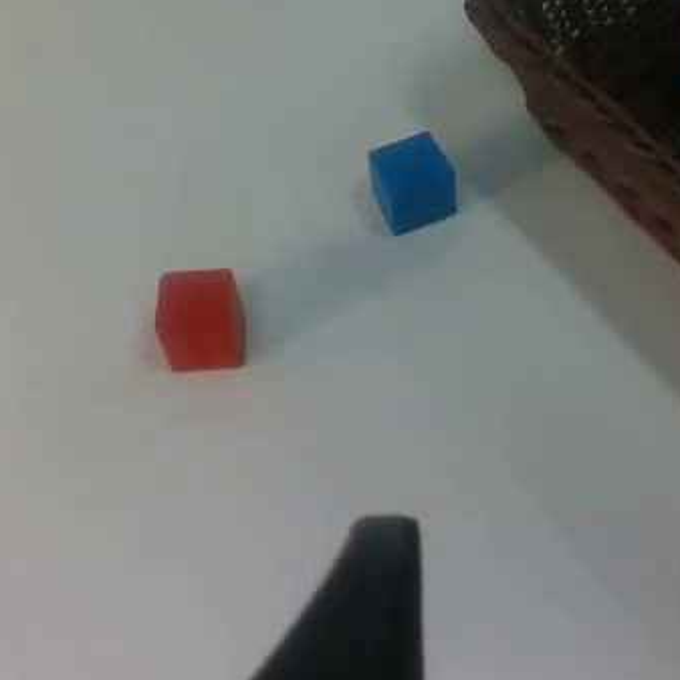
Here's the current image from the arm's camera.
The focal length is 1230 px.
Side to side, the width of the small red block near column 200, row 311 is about 3.4 cm.
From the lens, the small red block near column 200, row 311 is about 47.5 cm away.
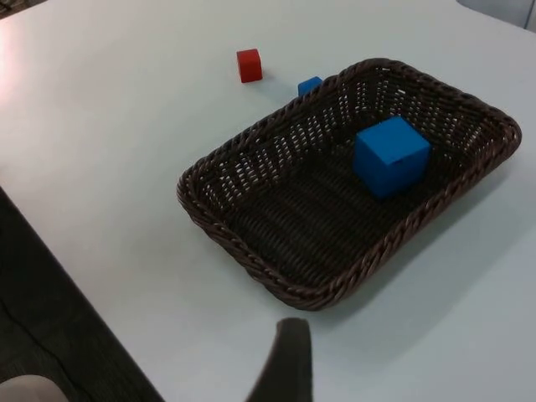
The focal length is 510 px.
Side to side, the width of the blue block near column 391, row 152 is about 7.4 cm.
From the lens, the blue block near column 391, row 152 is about 47.5 cm away.
